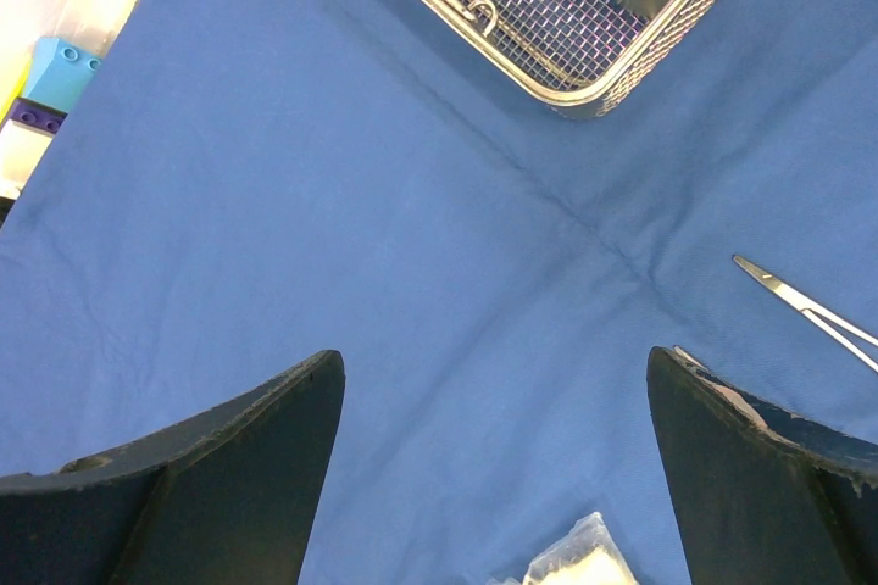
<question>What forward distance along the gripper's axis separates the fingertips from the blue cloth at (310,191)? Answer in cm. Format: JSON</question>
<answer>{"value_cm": 20.2}</answer>
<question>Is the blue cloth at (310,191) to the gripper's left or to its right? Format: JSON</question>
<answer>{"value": "left"}</answer>
